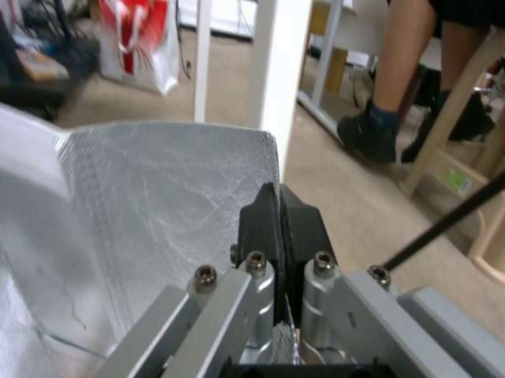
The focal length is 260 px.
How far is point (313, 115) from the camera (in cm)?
135.1
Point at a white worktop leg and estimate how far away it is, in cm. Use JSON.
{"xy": [281, 19], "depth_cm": 17.6}
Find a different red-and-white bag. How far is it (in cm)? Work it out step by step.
Pixel: (139, 48)
Endpoints: (100, 47), (178, 47)
Size in pixels = 178 - 100 = 78 px
Physical size ≈ 32.9 cm
Distance from the camera = focal length · physical size / size in pixels = 260 · 32.9 / 78 = 109.7 cm
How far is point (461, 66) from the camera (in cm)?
84.1
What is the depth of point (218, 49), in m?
2.235
